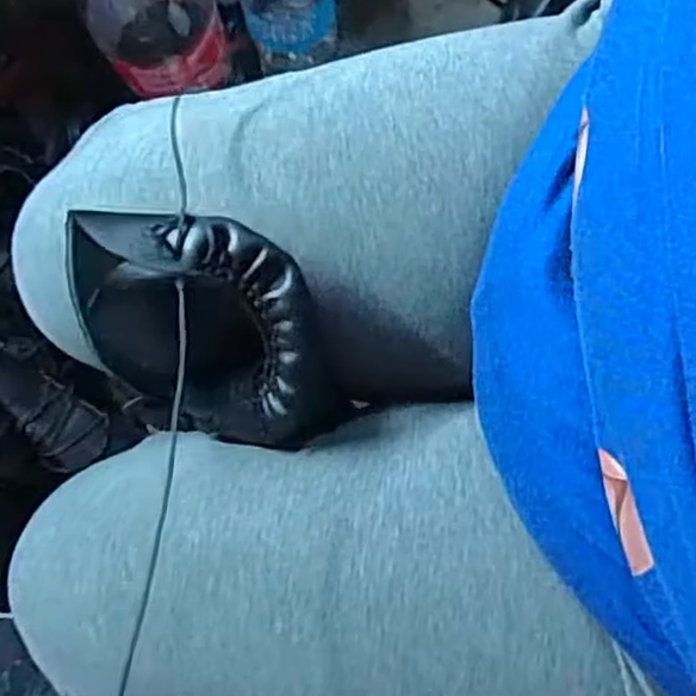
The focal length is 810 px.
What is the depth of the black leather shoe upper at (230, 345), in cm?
32.4
